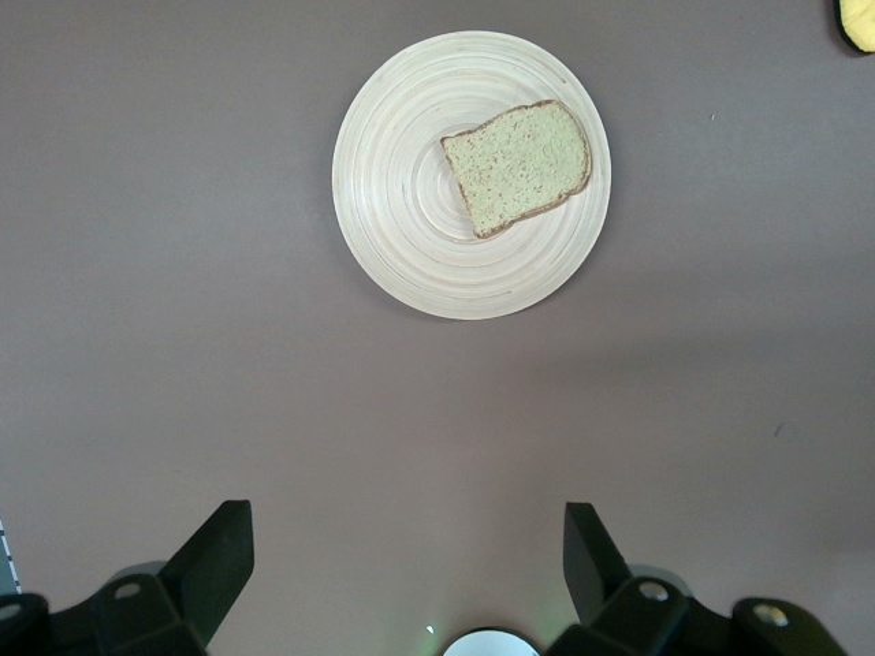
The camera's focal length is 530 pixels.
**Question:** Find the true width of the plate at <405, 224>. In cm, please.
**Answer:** That'd be about 30.0 cm.

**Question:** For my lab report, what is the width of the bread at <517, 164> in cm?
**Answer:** About 14.1 cm across.

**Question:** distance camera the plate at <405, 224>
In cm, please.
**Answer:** It's about 60.8 cm away.

